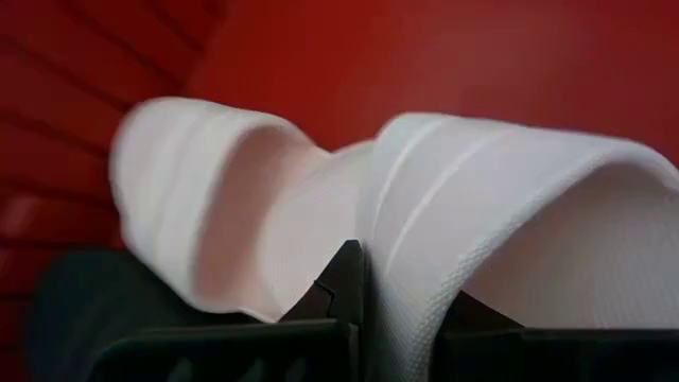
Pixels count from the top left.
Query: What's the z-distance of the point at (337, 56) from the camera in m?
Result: 0.202 m
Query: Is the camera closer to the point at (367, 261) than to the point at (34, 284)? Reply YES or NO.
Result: YES
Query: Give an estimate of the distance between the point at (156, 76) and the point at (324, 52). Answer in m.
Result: 0.109 m
